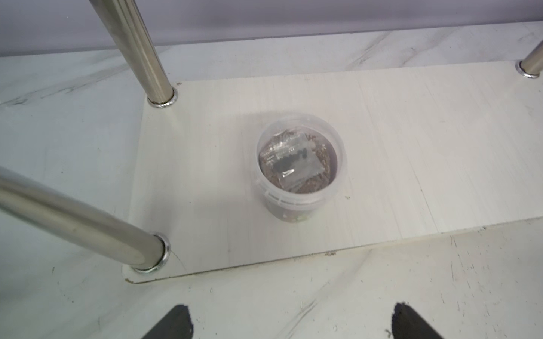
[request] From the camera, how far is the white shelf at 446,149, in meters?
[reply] Close to 0.253 m.
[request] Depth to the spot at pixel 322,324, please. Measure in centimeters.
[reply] About 23.9 cm from the camera.
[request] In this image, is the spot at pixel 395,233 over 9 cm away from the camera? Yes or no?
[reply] yes
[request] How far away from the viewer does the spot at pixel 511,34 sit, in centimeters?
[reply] It's 44.3 cm away.
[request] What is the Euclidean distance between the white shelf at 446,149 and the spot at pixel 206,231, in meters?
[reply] Estimated: 0.253 m.
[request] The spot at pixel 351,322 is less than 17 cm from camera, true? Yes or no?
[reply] no
